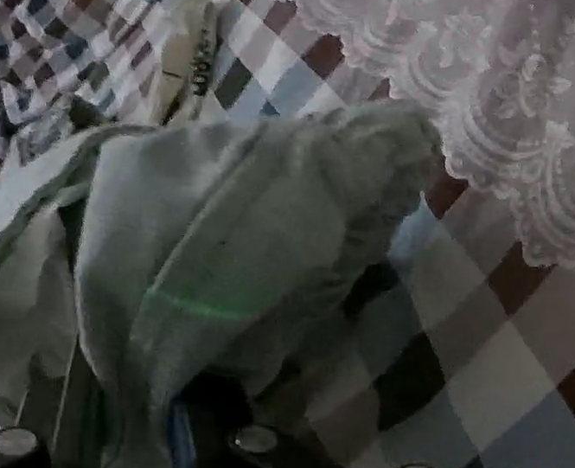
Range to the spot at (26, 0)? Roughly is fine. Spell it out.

twenty inches

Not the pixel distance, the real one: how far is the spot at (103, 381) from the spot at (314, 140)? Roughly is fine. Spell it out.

three inches

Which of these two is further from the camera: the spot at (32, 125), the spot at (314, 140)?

the spot at (32, 125)

